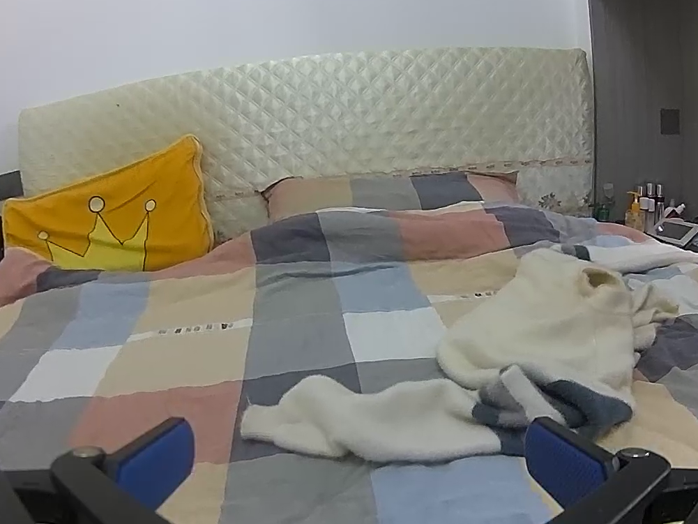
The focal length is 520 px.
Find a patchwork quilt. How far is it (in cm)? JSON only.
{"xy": [67, 359], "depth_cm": 81.2}
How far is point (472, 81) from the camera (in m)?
1.40
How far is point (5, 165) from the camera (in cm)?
143.7
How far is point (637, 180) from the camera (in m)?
1.58
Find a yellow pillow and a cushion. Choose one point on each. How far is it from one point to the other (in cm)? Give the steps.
Yellow pillow: at (141, 214), depth ~ 127.0 cm
Cushion: at (431, 189), depth ~ 136.2 cm
Offset in the image plane ~ 77.3 cm
Depth offset = 136.2 - 127.0 = 9.2 cm
Total distance = sqrt(offset in the image plane**2 + depth offset**2) = sqrt(77.3**2 + 9.2**2) = 77.8 cm
